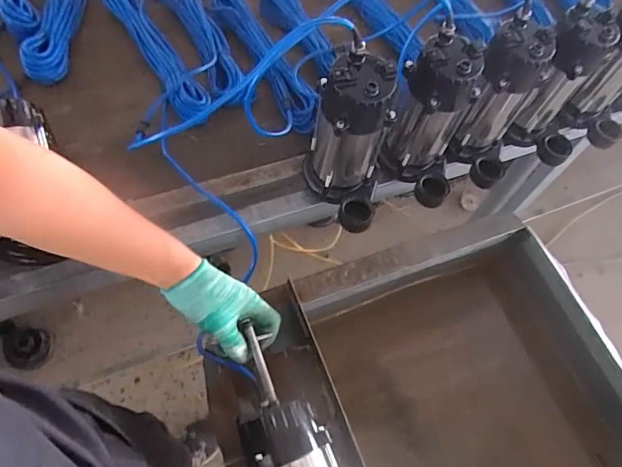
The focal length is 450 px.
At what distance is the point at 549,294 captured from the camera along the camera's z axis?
2.461 feet

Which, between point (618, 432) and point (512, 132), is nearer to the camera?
point (618, 432)

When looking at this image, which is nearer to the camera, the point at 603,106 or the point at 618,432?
the point at 618,432

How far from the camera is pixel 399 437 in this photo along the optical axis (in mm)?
784

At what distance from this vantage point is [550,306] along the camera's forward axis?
75.1 cm

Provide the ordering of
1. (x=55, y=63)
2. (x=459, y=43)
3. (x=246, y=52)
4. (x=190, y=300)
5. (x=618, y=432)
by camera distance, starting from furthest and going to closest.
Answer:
(x=246, y=52)
(x=55, y=63)
(x=618, y=432)
(x=459, y=43)
(x=190, y=300)

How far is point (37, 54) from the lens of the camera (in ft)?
2.534

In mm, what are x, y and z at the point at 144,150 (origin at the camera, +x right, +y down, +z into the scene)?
(-278, -138, 770)

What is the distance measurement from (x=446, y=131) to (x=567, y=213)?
1.215 meters

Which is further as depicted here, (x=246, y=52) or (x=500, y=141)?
(x=246, y=52)

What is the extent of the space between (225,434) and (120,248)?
0.888 feet

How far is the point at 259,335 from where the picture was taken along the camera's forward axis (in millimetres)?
571

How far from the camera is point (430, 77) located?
1.966 ft

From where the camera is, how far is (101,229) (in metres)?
0.450

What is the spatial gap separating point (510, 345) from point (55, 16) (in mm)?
978

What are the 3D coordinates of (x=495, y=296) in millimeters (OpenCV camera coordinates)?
(327, 112, 779)

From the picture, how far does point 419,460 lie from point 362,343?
0.224 meters

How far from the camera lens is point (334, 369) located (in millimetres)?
804

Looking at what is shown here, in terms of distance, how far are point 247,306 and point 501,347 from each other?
483mm

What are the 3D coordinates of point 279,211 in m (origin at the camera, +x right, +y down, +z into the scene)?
(-0.050, -0.035, 0.731)

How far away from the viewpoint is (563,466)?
0.710 meters

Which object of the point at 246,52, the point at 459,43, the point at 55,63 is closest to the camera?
the point at 459,43

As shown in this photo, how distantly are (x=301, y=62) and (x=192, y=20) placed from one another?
0.749 ft
